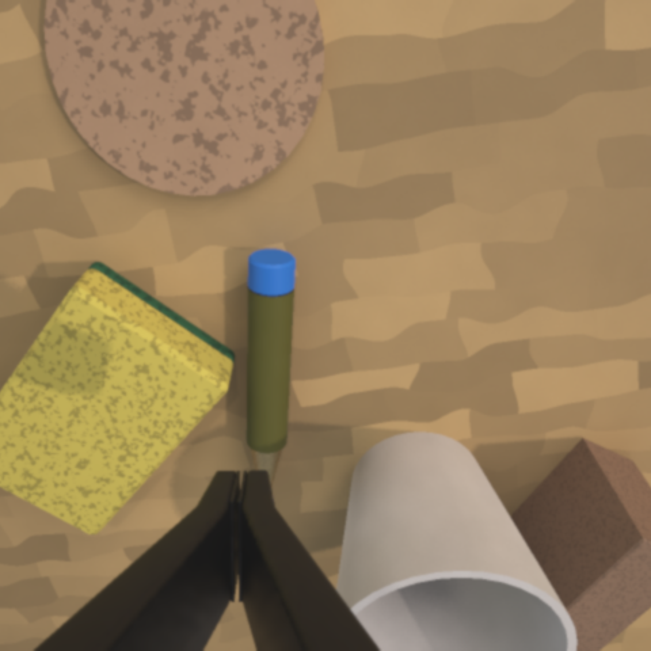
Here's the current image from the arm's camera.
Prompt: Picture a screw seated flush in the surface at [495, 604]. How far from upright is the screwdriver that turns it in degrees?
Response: 81

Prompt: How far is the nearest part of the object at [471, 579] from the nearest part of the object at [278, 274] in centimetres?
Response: 3

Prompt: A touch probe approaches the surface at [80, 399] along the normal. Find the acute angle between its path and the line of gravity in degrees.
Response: 0

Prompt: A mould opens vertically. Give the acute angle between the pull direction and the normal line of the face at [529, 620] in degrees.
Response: 81

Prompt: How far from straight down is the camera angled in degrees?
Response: 28

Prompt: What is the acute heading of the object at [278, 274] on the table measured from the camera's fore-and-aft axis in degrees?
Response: 5

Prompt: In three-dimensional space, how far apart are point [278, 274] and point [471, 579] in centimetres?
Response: 16

